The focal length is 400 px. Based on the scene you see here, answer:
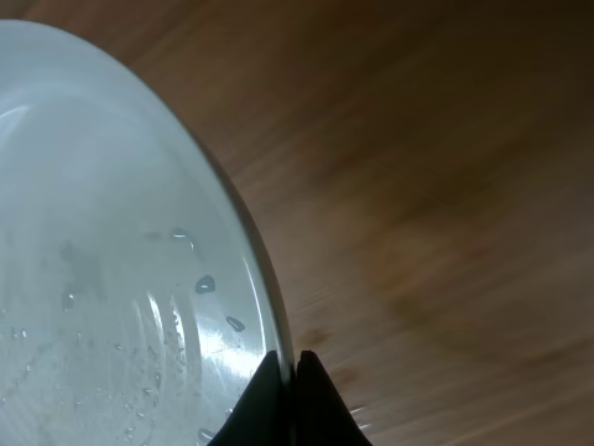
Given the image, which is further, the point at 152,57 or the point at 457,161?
the point at 152,57

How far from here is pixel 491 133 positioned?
0.887 feet

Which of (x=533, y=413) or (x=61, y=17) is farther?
(x=61, y=17)

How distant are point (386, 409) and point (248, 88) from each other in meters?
0.277

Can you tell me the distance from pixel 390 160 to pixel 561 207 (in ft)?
0.379

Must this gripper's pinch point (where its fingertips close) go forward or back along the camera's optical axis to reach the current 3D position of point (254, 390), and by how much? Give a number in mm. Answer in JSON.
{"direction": "back", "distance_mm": 24}

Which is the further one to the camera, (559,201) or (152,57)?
(152,57)

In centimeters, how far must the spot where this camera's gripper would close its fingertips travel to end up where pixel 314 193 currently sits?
22.3

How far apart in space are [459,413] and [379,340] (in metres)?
0.081

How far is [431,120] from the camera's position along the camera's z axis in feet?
0.916

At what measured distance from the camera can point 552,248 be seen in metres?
0.271

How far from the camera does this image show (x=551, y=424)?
0.290 metres

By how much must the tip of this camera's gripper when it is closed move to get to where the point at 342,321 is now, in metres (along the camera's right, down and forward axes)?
(0.038, 0.044, 0.226)

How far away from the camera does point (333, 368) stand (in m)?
0.329

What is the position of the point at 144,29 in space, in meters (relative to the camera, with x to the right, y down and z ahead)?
(-0.126, -0.160, 0.326)

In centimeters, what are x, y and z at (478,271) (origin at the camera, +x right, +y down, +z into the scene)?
(12.9, 3.5, 28.6)

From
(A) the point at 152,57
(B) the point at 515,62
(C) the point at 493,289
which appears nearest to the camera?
(B) the point at 515,62

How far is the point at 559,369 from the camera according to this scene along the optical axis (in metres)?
0.283

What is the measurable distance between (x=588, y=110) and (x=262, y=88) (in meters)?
0.220

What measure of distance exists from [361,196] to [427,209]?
4.8 cm

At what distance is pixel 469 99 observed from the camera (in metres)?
0.271

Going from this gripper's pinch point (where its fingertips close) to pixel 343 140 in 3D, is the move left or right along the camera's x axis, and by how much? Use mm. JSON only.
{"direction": "right", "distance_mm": 36}

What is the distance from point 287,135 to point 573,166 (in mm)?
195

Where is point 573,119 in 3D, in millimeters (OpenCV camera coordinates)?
(177, -66, 257)

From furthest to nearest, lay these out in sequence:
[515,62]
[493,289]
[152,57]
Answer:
[152,57]
[493,289]
[515,62]

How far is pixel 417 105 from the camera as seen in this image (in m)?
0.280

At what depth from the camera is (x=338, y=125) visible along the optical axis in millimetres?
296
